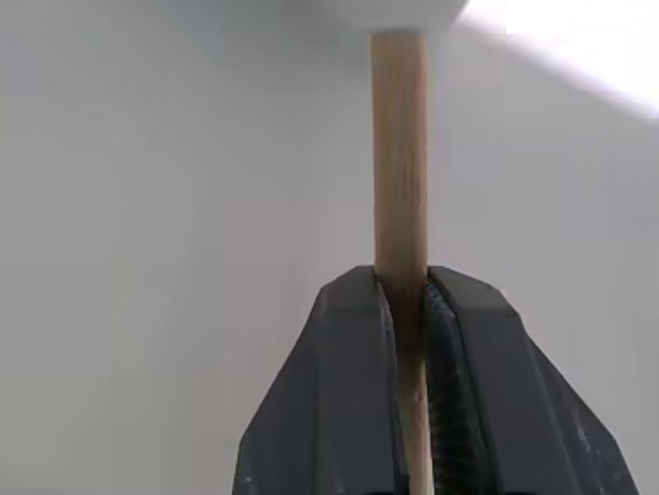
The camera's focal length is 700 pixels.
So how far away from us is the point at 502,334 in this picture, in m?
~0.075 meters.
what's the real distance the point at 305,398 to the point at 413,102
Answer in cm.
~4.6 centimeters.
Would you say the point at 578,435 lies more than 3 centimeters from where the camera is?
Yes.
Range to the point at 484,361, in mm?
~72 millimeters.
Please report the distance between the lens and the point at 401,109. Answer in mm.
~97 millimeters.
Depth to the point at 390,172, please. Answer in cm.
~9.7 centimeters.
